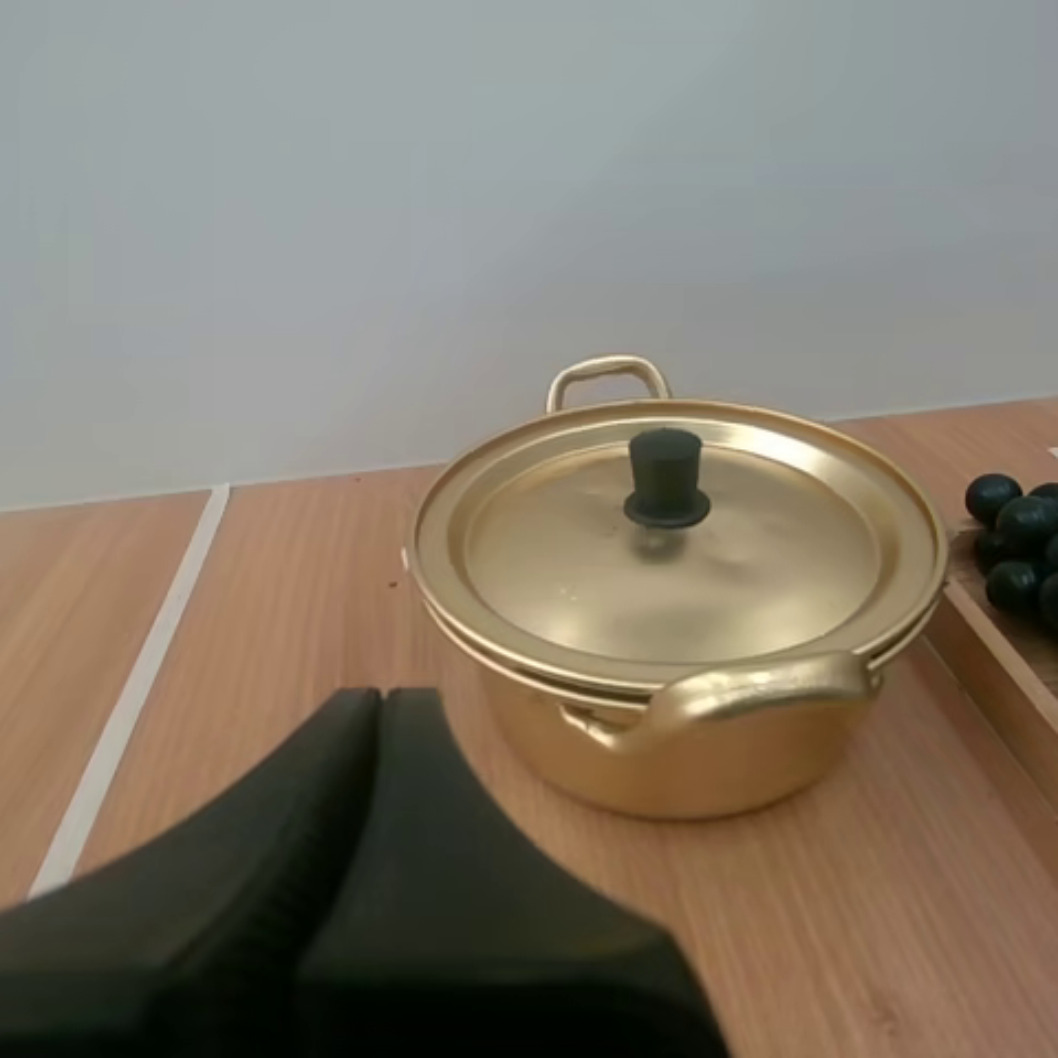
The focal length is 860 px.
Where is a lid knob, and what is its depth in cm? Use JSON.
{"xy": [668, 477], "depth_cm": 26.9}
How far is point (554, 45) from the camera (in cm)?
39.0
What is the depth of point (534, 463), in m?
0.33
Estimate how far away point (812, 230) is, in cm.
44.0
